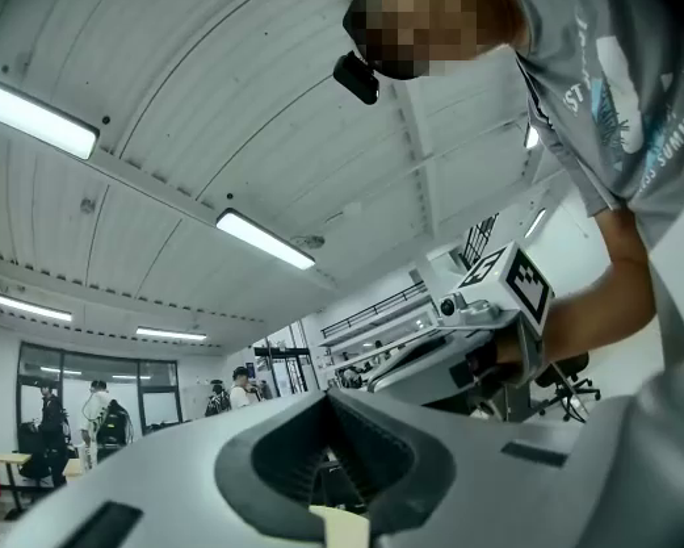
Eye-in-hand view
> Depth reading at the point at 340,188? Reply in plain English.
The picture puts the point at 340,188 at a depth of 2.08 m.
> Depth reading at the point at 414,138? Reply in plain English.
The picture puts the point at 414,138 at a depth of 1.77 m.
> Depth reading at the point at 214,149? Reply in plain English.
The picture puts the point at 214,149 at a depth of 1.25 m.
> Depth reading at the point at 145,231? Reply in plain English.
The picture puts the point at 145,231 at a depth of 1.46 m.
